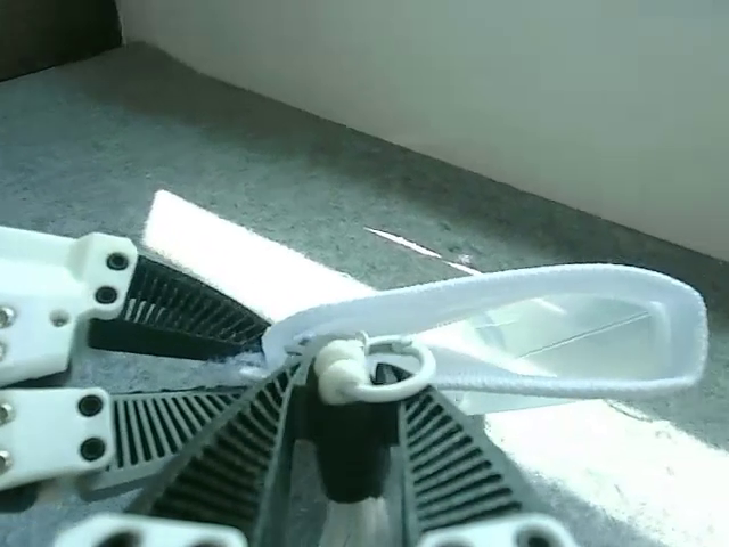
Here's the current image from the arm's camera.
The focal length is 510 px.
The distance from the pale wall at pixel (456,92) to pixel (406,197) is 12.3 centimeters.
The distance between the lens and pixel (374,163) is 56.7 centimeters.
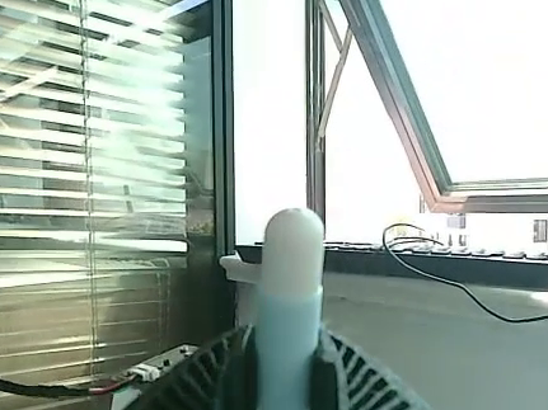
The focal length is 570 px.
The distance from pixel (426,368) to the pen at pixel (294,260) is 49.1 centimeters.
The distance between the lens and the pen at pixel (294,260) is 11.4 centimeters.
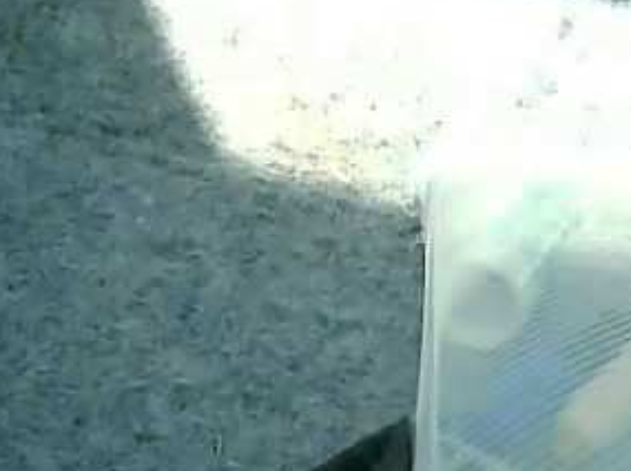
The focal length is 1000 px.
The distance from pixel (71,284) to pixel (215,82) is 7.0 centimeters.
The distance between the lens and pixel (373,469) is 12.8 centimeters.
